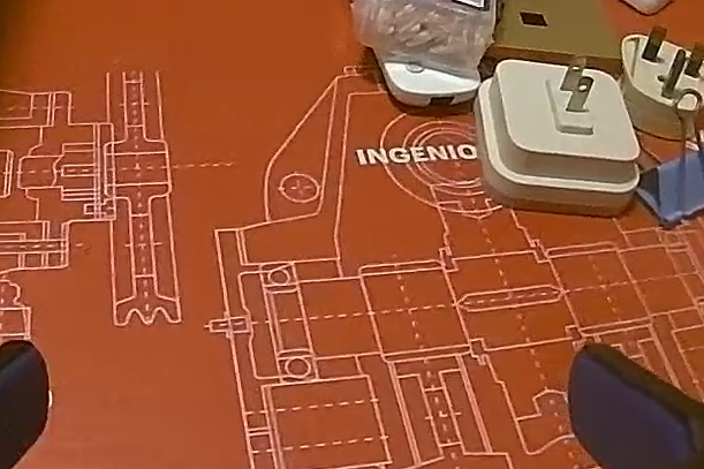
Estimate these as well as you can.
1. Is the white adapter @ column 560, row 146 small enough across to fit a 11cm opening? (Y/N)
Y
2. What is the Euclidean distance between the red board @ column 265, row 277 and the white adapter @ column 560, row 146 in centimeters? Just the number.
12.1
